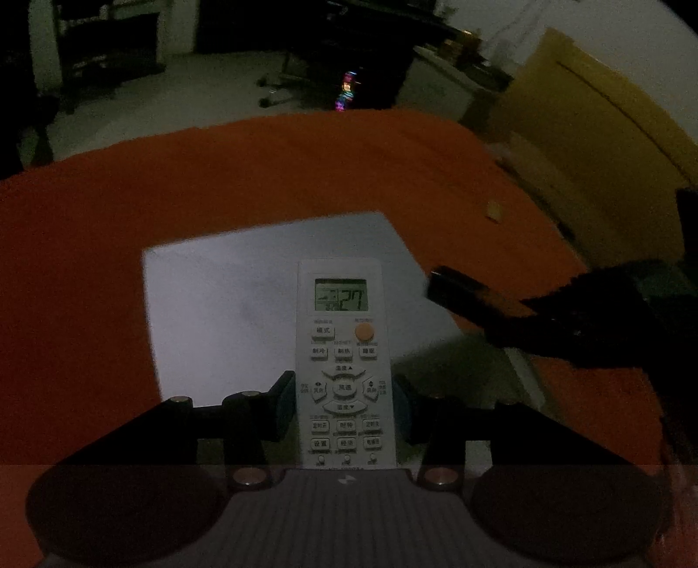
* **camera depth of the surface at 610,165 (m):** 0.61
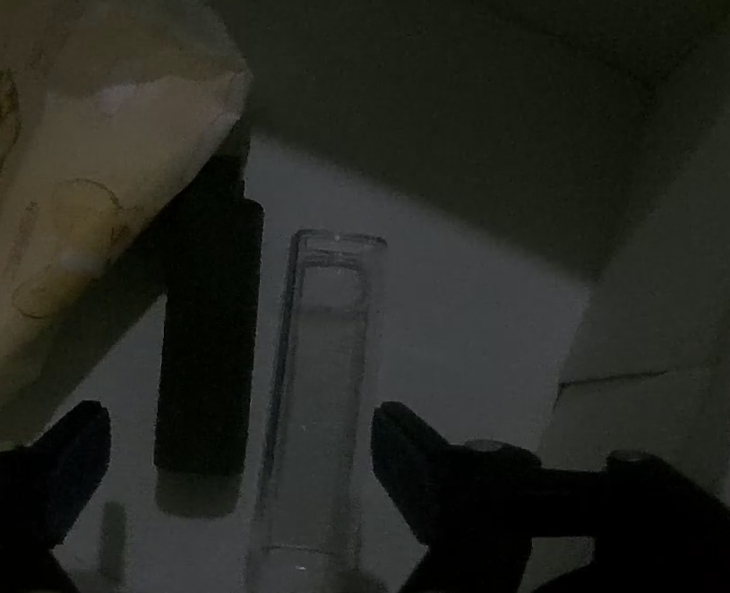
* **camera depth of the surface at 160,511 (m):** 0.20
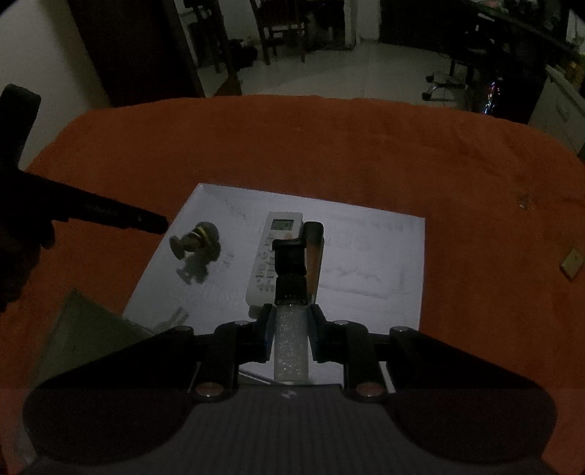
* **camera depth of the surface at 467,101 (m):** 1.25
